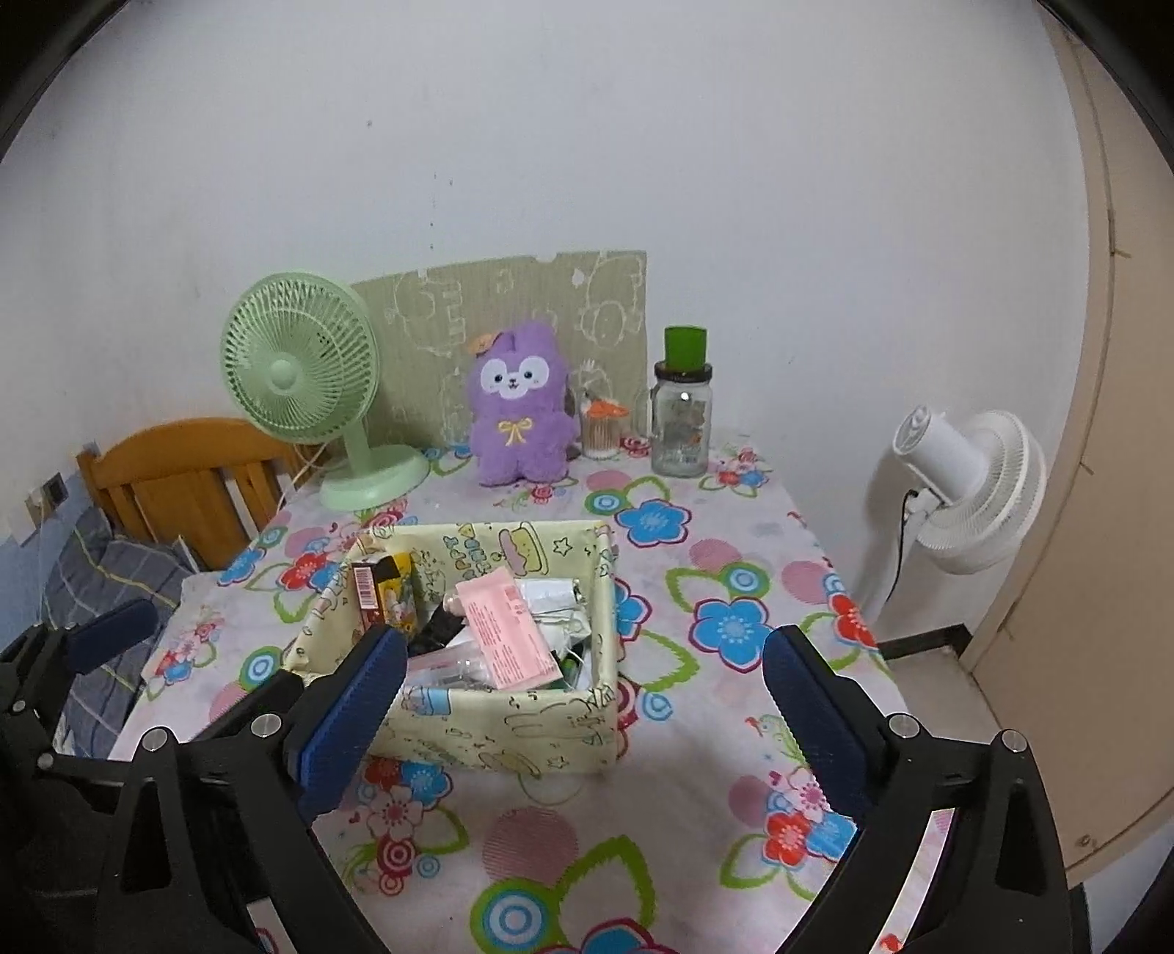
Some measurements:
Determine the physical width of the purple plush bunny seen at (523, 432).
12.2 centimetres
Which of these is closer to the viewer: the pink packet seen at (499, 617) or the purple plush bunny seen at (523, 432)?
the pink packet
